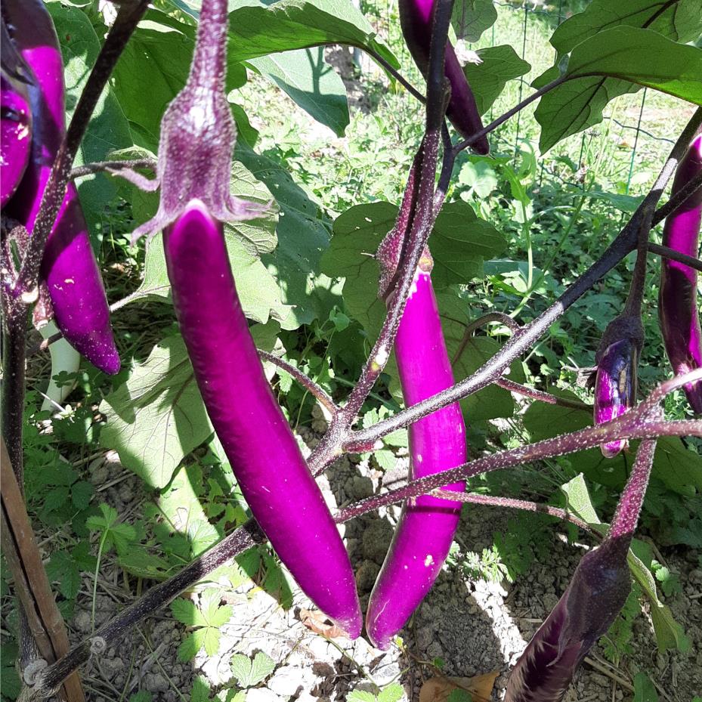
> Depth of the fallen leaf at (320, 623) from the viewer?
84.8 cm
> What would you say the width of the eggplant stem at (514, 505) is?
0.5 cm
> Would you mind estimating how wide the branch at (531, 456) is?
0.8 cm
> How long is the eggplant stem at (514, 505) please?
9.5 cm
